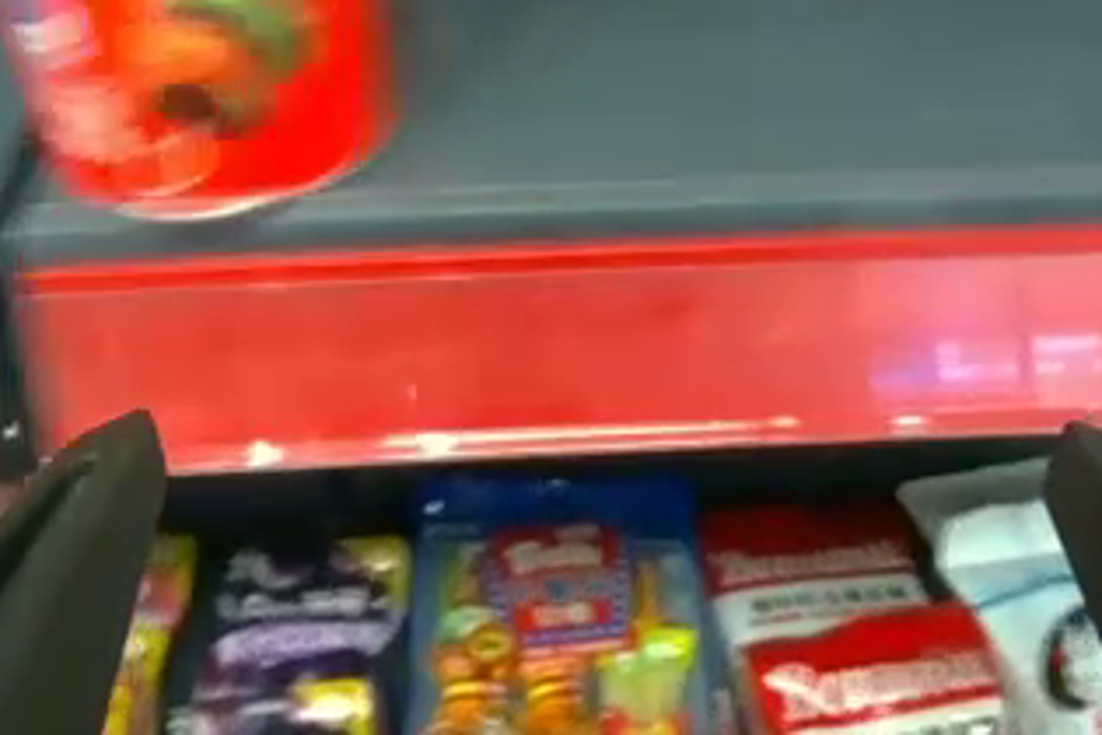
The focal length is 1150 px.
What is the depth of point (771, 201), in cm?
20.7
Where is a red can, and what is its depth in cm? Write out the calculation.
Pixel: (187, 36)
Endpoints: (8, 40), (390, 40)
Span in pixels = 390 - 8 = 382 px
True span ≈ 6.6 cm
Distance = focal length * true span / span in pixels = 1150 * 6.6 / 382 = 19.9 cm
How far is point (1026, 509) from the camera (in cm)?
60.9
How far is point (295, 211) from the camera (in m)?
0.209
